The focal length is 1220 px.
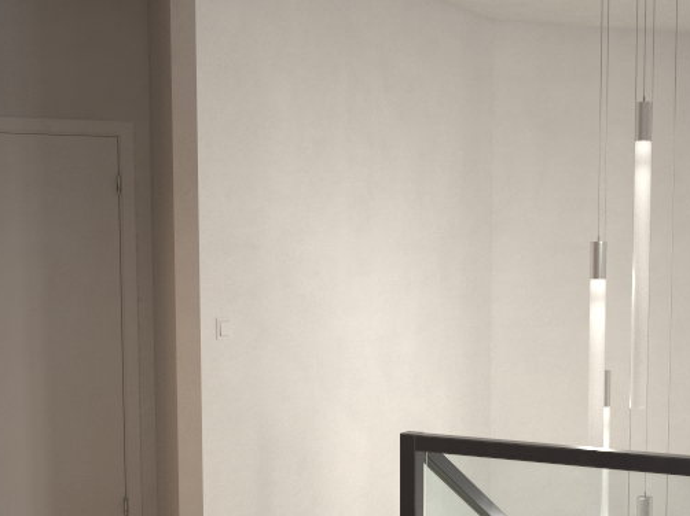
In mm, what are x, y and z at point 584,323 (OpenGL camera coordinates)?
(1257, -338, -6312)

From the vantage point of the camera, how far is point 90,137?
581 cm

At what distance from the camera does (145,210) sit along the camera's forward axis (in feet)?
19.2

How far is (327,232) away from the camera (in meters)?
4.98

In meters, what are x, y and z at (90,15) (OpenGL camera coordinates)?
(-1.14, 1.09, -5.81)

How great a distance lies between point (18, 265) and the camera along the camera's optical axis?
5.75 metres

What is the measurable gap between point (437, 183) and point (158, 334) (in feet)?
4.74

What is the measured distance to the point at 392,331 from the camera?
5392mm

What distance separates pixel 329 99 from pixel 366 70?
31 centimetres

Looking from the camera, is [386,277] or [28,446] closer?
[386,277]

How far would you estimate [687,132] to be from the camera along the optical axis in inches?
253

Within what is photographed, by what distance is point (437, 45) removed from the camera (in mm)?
5721

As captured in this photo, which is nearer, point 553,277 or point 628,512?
point 628,512

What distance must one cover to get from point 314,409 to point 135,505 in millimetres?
1411

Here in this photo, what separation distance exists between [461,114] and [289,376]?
1.81 meters

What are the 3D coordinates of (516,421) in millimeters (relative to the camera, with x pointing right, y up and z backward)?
(884, -850, -6240)

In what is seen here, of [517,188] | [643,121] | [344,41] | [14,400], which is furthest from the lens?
[517,188]

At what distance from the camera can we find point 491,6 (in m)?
5.83

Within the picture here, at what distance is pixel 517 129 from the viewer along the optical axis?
20.4 ft

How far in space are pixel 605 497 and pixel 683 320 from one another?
3.32 meters

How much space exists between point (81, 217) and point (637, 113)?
8.85 ft

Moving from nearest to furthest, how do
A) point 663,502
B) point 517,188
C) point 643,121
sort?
point 663,502
point 643,121
point 517,188

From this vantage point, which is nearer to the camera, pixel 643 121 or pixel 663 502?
pixel 663 502
